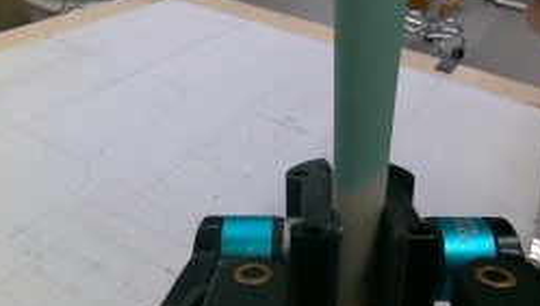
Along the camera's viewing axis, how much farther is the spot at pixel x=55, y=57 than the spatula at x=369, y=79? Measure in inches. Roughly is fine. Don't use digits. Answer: Sixteen inches.
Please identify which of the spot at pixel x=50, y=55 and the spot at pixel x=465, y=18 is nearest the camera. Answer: The spot at pixel x=50, y=55.
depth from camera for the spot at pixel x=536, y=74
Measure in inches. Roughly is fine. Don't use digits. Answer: Eighty-one inches.
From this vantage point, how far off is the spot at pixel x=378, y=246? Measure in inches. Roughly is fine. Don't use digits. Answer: Four inches.
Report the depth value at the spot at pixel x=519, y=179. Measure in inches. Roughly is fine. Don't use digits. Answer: Fourteen inches.
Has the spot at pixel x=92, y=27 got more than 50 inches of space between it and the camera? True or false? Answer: False.
